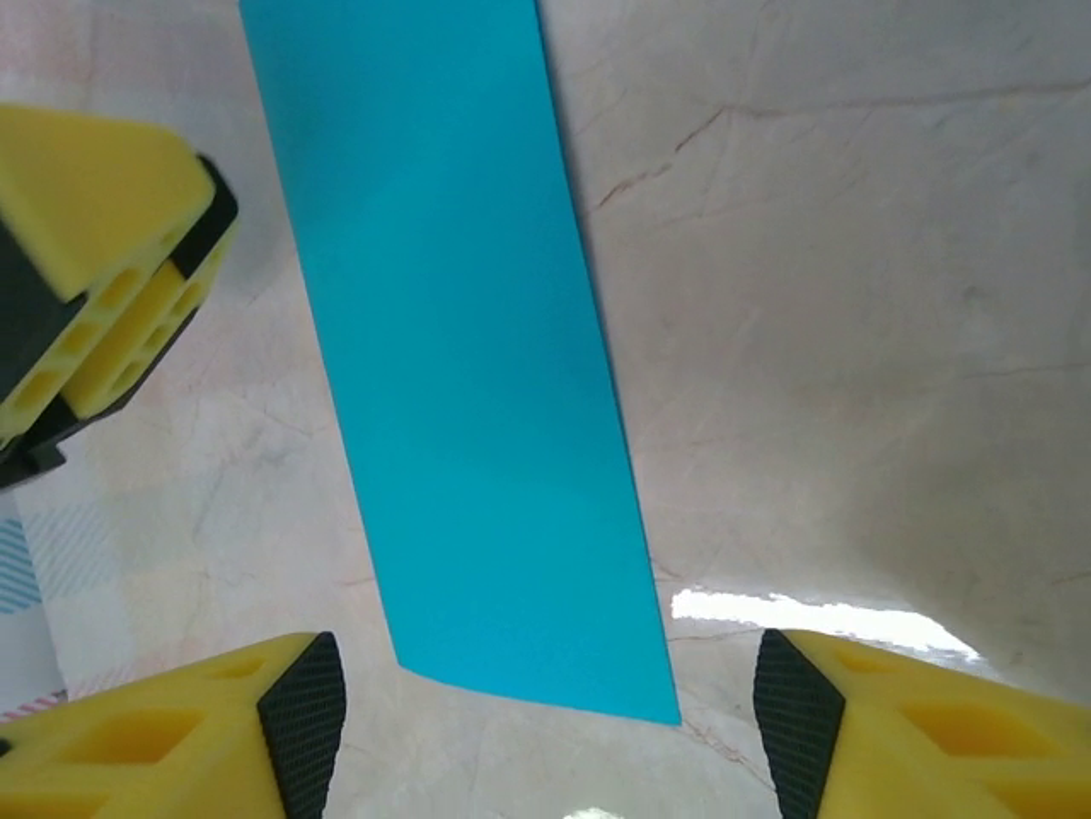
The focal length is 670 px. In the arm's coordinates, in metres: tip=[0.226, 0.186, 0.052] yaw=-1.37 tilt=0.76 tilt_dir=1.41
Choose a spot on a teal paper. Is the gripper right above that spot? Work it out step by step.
Teal paper: pixel (411, 106)
Going straight down, the gripper lands at: (704, 560)
Error right in the picture ≈ -0.077 m
Error up in the picture ≈ 0.090 m
Picture right, in the arm's axes = (cos(yaw), sin(yaw)) = (cos(-1.37), sin(-1.37)) = (0.199, -0.980)
Picture up, in the arm's axes = (-sin(yaw), cos(yaw)) = (0.980, 0.199)
Move = error right · picture right + error up · picture up = -0.077 · (0.199, -0.980) + 0.090 · (0.980, 0.199) = (0.073, 0.093) m
Goal = tip + move = (0.226, 0.186) + (0.073, 0.093) = (0.299, 0.279) m
Distance to move = √(0.073² + 0.093²) = 0.118 m
Lined up (within 0.02 m)? 0.118 ≥ 0.02, so no
